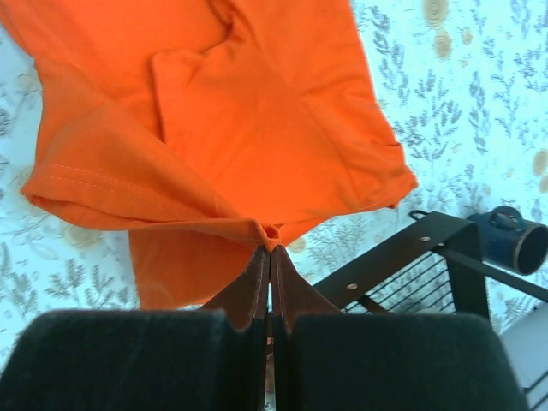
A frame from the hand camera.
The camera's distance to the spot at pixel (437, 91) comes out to 37.9 cm.
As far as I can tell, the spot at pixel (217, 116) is 27.3 cm from the camera.
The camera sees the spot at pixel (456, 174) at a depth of 42.1 cm.
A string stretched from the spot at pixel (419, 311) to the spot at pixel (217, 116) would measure 34.3 cm.
